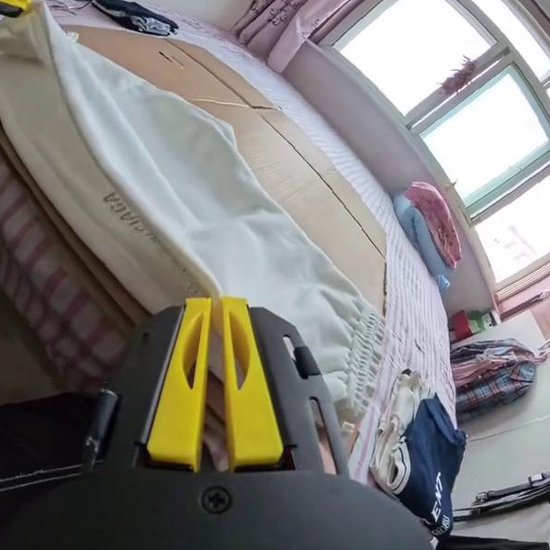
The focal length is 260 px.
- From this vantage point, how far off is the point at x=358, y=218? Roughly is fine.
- Depth: 5 feet.
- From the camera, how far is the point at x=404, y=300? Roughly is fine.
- 5 feet or so.
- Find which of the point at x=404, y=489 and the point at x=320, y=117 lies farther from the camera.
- Probably the point at x=320, y=117.
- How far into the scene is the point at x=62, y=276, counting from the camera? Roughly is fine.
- The point at x=62, y=276 sits about 1 foot away.
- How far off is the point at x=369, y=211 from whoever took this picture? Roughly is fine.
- That's 6 feet.
